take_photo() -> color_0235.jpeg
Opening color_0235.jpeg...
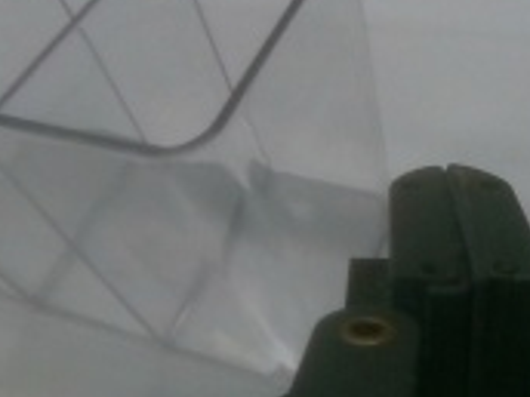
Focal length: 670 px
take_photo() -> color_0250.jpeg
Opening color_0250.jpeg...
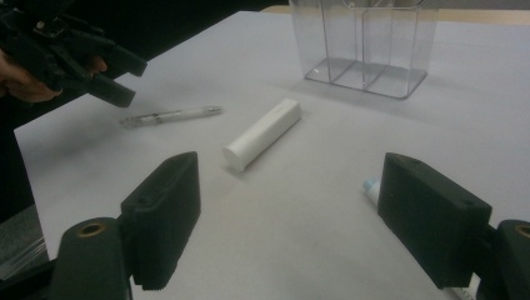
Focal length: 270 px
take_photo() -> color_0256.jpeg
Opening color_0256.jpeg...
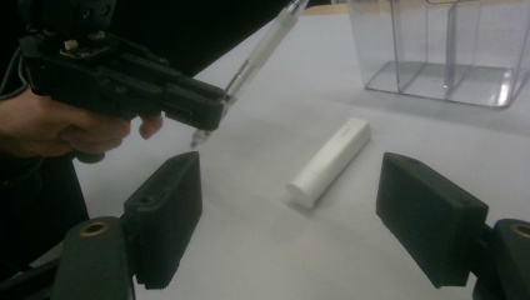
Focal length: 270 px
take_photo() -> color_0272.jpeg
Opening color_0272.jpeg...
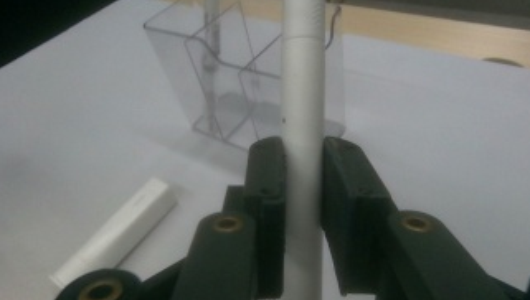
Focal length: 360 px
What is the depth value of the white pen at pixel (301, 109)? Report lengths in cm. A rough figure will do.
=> about 9 cm
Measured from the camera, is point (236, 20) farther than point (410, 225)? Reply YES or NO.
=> YES
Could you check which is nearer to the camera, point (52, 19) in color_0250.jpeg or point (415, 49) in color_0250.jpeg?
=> point (415, 49) in color_0250.jpeg
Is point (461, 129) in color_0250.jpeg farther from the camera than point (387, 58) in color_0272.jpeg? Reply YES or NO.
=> NO
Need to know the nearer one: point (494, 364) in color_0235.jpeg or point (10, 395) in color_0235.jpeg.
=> point (494, 364) in color_0235.jpeg
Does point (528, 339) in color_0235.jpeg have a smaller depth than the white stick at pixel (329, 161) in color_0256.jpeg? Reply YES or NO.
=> YES
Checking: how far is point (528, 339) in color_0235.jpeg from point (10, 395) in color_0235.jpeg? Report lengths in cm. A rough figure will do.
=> about 15 cm
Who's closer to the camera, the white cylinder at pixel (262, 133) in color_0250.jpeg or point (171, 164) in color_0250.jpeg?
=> point (171, 164) in color_0250.jpeg
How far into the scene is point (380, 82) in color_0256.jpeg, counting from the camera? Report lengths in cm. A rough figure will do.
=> about 28 cm
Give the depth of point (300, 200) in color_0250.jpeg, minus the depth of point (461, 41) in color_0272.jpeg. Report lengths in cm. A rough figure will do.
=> -17 cm
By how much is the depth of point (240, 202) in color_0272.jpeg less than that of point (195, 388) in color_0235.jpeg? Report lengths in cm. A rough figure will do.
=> 9 cm
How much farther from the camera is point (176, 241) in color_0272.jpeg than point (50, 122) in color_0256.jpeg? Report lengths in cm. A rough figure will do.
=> 5 cm
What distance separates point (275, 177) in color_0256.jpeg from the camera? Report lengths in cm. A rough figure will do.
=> about 25 cm
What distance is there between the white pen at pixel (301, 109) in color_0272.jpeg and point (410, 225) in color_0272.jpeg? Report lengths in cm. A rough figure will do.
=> about 4 cm
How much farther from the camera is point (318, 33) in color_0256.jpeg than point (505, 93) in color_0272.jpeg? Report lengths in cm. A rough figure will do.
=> 18 cm
